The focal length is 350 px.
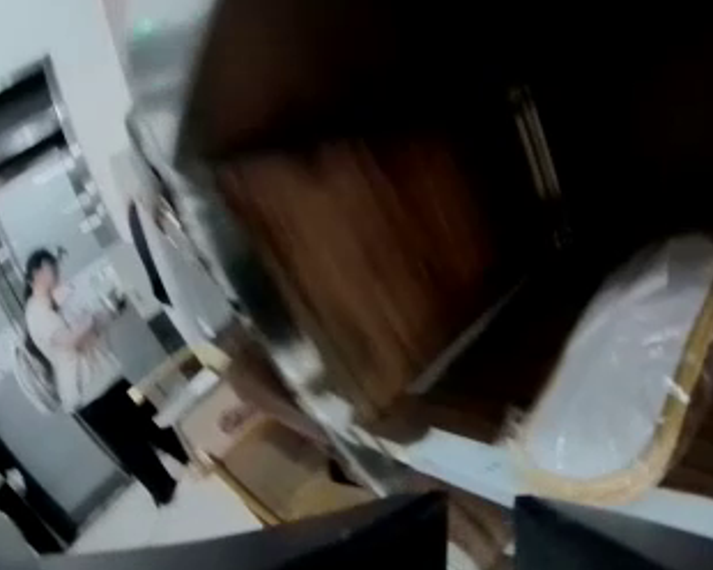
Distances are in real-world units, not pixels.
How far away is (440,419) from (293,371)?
114mm

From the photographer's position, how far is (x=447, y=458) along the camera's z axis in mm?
192

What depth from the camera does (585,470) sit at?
0.121m

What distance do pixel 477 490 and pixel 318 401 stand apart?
5.56 inches

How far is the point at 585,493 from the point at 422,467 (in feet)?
0.373

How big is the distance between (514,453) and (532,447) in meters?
0.012

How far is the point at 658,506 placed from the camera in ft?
0.290

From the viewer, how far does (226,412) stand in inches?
32.69

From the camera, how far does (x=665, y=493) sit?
8.9cm

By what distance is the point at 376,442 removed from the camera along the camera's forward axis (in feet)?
0.824

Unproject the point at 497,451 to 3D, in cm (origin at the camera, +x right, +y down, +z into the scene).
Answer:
(7.6, 9.6, 17.1)

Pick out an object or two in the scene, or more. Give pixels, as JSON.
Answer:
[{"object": "slipper", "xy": [635, 361]}]

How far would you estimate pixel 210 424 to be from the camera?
2.738 feet

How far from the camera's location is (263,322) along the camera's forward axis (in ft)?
0.842

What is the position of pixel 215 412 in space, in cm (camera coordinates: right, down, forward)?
(-36.5, 30.6, 86.2)
